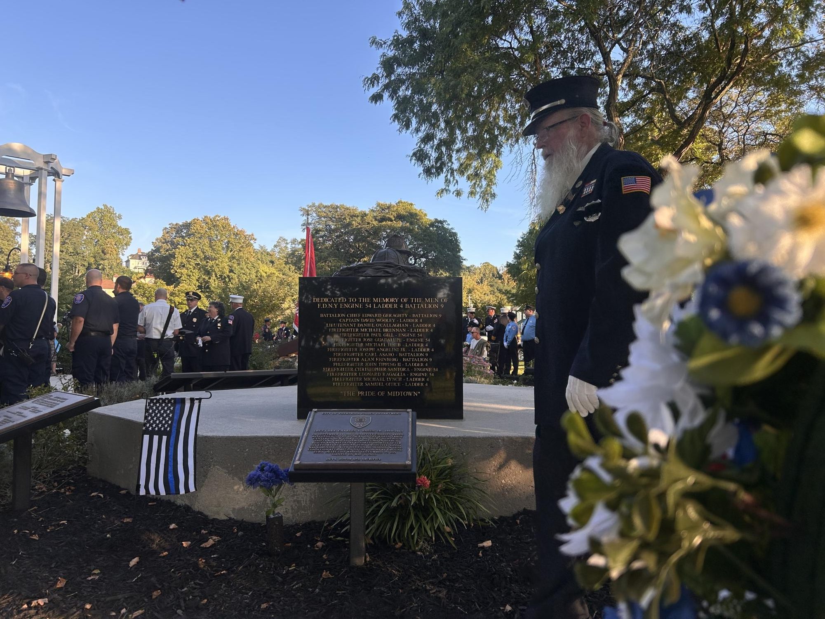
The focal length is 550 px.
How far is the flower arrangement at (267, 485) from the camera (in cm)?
307.4
